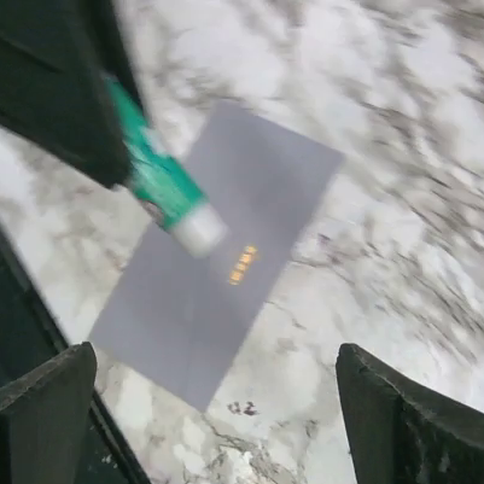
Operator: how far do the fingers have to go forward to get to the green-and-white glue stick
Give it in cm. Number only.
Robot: 4.1
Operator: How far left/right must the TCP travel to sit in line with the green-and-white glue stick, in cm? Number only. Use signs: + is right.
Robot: -1.4
